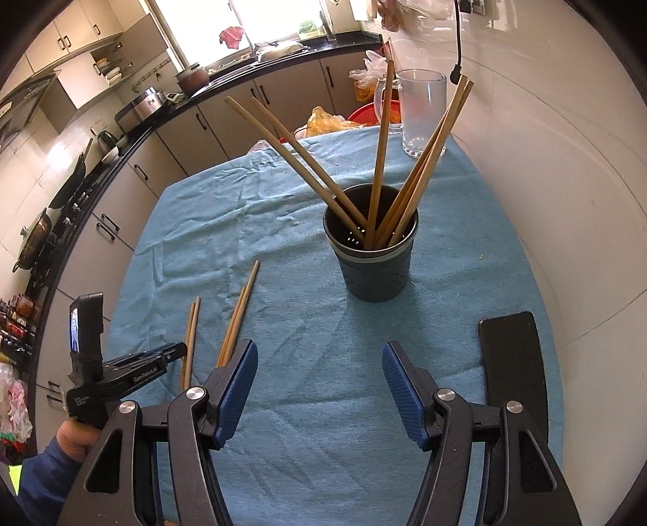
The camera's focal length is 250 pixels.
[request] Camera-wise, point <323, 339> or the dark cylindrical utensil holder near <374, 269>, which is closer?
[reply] the dark cylindrical utensil holder near <374, 269>
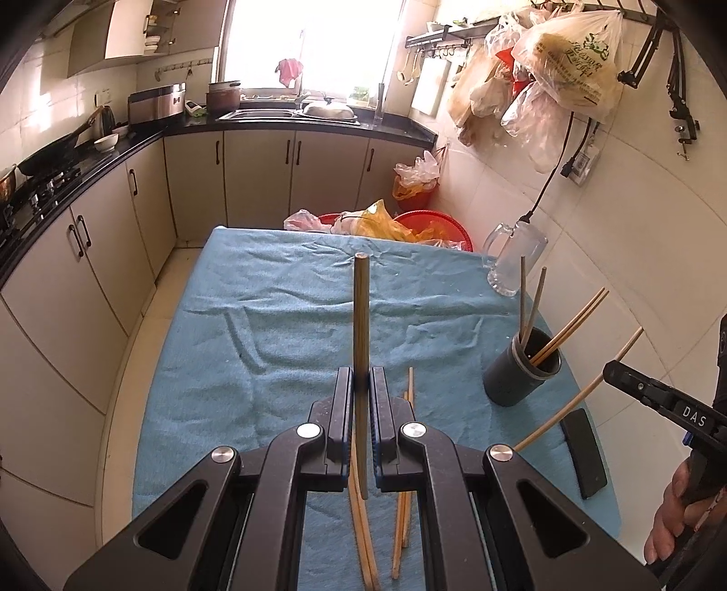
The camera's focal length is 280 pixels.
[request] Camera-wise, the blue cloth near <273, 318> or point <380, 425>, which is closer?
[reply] point <380, 425>
